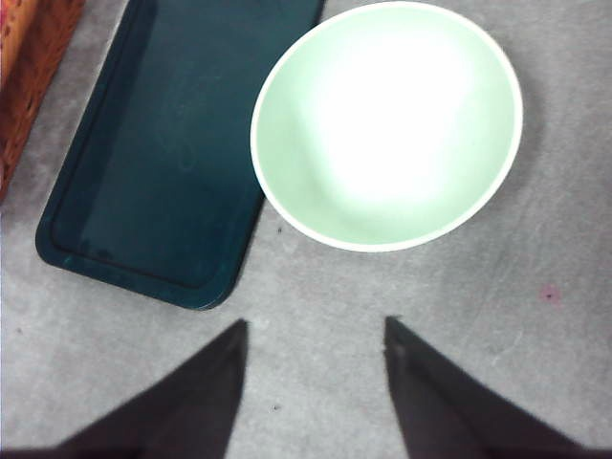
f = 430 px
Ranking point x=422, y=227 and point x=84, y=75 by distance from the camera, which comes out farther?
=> Point x=84, y=75.
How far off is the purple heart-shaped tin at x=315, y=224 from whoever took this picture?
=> This photo doesn't show any purple heart-shaped tin.
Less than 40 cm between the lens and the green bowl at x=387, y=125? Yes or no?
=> Yes.
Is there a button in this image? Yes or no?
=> No.
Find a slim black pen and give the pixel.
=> I can't spot any slim black pen.
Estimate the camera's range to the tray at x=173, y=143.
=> 30.9 cm.
